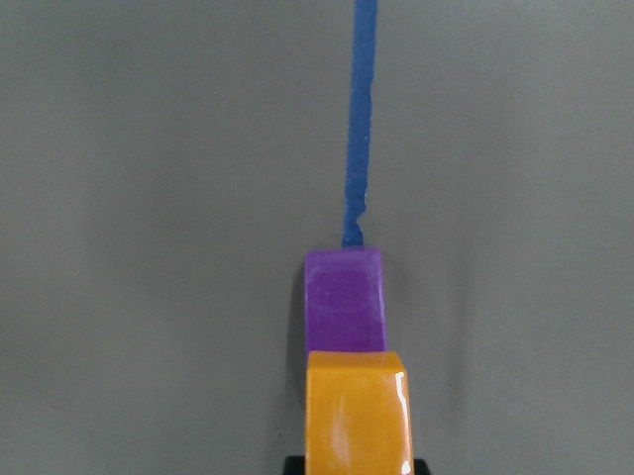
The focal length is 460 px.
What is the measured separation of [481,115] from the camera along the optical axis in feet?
0.65

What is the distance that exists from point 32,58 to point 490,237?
0.23 m

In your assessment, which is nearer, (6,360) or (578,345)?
(578,345)

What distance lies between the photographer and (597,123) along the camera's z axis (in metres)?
0.19

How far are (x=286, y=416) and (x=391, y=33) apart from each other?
0.587 feet

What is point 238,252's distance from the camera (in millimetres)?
211

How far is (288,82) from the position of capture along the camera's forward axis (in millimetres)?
204

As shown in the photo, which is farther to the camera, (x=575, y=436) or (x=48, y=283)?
(x=48, y=283)

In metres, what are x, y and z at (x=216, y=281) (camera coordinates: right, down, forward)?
(-0.047, 0.021, 0.213)

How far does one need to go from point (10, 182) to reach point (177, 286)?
0.317 feet

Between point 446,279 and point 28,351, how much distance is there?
0.669ft

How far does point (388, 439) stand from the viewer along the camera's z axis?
5.37 inches

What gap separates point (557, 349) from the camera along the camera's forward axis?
0.20 m

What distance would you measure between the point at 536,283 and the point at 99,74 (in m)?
0.22

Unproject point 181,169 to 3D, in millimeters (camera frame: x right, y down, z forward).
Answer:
(-63, -31, 211)

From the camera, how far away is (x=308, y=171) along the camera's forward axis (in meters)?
0.21

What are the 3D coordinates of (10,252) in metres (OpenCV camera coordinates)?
(-0.150, 0.008, 0.222)

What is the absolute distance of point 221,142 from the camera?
20.9 cm

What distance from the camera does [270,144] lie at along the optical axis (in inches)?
8.13

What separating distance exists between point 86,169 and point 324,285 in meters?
0.13
